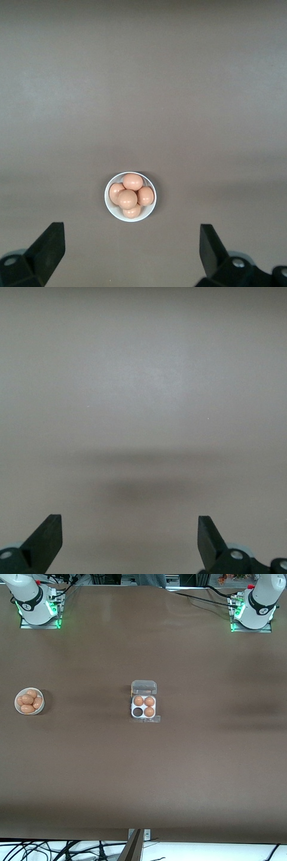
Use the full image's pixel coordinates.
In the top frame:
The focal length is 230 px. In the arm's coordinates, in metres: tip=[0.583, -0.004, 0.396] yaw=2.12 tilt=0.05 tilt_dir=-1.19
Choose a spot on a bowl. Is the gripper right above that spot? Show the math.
Bowl: at (107, 198)
Going straight down, the gripper lands at: (151, 151)
Offset right in the image ≈ -0.103 m
Offset up in the image ≈ -0.103 m
Image right, in the arm's axes = (cos(yaw), sin(yaw)) = (cos(2.12), sin(2.12)) = (-0.522, 0.853)
Image up, in the arm's axes = (-sin(yaw), cos(yaw)) = (-0.853, -0.522)
Move = offset right × image right + offset up × image up = -0.103 × (-0.522, 0.853) + (-0.103) × (-0.853, -0.522) = (0.142, -0.034) m
Goal = tip + move = (0.583, -0.004) + (0.142, -0.034) = (0.725, -0.038) m
Distance to move = √(0.142² + (-0.034)²) = 0.146 m
Lined up (within 0.02 m)? 0.146 ≥ 0.02, so no
